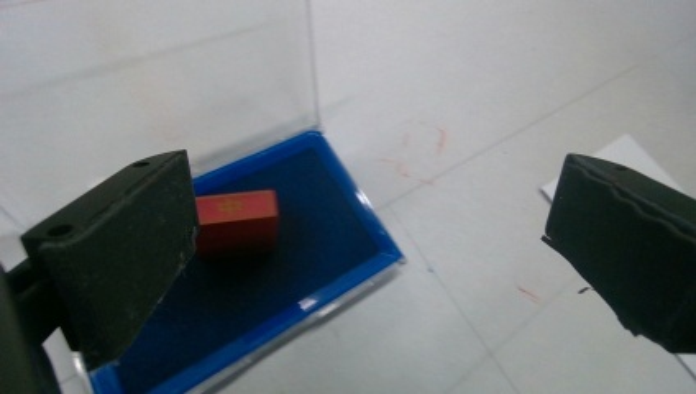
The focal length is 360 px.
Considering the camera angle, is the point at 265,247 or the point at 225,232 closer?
the point at 225,232

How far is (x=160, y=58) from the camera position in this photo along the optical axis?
0.214m

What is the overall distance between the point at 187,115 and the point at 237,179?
0.058m

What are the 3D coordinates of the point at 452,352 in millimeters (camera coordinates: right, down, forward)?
(51, 76, 174)

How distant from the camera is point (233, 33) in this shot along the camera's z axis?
233 mm

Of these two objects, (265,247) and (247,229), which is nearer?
(247,229)

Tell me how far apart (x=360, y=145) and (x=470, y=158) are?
0.072 meters

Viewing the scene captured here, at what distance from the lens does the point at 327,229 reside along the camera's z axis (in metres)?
0.173

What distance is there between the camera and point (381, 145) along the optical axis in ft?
0.716

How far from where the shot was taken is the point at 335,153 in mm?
191

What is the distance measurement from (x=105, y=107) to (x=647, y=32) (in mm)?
447

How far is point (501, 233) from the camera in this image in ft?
0.681

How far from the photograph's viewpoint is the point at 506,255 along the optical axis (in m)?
0.202

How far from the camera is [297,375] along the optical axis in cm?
15.7

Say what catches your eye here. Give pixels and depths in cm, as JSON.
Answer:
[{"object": "small red block", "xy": [238, 222], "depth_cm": 12.7}, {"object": "paper", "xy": [632, 156], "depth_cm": 25.5}, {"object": "tray", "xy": [314, 247], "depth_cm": 16.8}]

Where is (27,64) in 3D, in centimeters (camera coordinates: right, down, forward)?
(-17.6, -7.3, 19.4)

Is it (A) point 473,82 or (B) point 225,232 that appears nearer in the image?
(B) point 225,232
